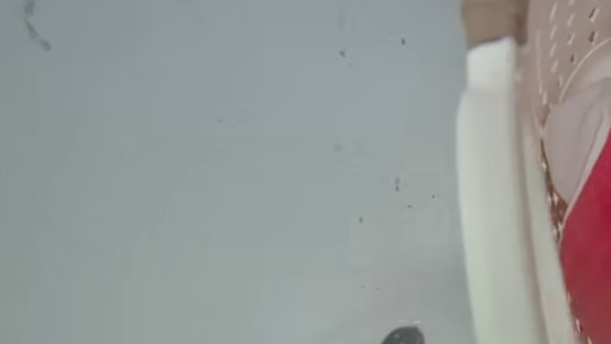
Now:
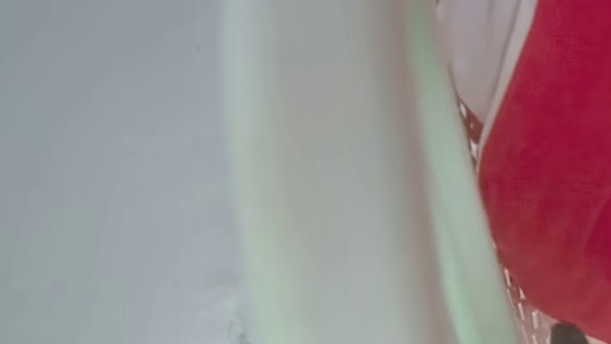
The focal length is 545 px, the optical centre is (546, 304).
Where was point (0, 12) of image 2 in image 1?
[144, 200]
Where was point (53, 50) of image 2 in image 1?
[186, 235]
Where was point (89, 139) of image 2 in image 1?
[204, 319]
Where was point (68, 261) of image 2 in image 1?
out of view
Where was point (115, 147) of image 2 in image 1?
[227, 327]
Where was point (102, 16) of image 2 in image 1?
[234, 205]
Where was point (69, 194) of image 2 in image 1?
out of view
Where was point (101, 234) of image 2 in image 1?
out of view
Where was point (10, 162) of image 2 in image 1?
[129, 338]
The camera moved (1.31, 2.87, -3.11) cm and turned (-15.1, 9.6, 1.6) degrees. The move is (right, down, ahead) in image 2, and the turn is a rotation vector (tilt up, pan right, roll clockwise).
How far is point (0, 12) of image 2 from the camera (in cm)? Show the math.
In image 1: (144, 200)
Lens distortion: too large to triangulate
Estimated depth: about 23.9 cm
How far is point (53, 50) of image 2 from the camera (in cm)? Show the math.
In image 1: (186, 235)
Lens distortion: too large to triangulate
Estimated depth: about 24.8 cm
